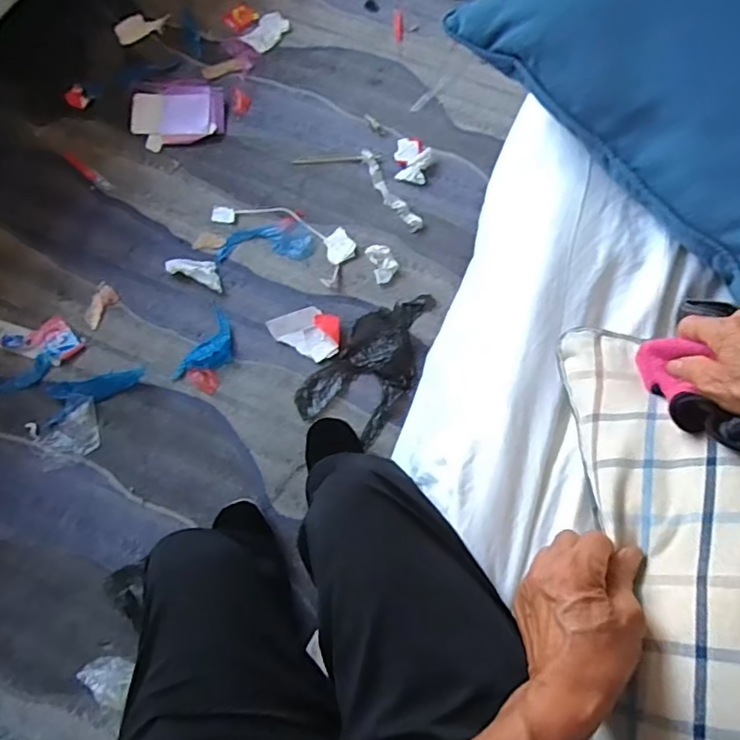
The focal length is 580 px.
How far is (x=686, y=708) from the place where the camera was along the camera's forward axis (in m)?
0.34

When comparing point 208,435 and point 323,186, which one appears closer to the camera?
point 208,435

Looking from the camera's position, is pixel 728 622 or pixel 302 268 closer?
pixel 728 622

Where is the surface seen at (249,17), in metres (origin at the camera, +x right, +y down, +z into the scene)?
(-0.256, -0.750, 1.238)

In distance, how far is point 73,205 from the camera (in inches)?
42.92

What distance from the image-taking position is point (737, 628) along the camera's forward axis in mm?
340

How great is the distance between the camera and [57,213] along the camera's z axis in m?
1.08

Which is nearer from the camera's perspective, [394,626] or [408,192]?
[394,626]

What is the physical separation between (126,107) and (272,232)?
392mm

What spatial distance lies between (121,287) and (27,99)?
423mm

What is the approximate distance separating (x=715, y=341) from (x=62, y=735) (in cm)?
93.4

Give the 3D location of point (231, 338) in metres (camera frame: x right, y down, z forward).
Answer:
(-0.248, -0.057, 1.042)

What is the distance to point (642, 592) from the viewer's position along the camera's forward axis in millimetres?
383

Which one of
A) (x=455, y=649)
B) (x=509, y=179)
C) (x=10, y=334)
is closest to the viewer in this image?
(x=455, y=649)

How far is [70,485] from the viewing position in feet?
3.07

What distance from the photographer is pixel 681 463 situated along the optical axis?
410 millimetres

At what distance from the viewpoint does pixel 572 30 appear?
21.74 inches

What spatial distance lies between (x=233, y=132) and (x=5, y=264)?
48.8 centimetres

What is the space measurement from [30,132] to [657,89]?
1.10 meters

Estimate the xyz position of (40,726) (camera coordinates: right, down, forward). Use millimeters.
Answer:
(-453, 490, 801)

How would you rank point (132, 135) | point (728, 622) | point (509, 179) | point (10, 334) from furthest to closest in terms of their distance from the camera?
point (132, 135) > point (10, 334) > point (509, 179) > point (728, 622)

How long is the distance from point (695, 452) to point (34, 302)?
1.04m

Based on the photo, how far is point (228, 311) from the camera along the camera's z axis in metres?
1.06
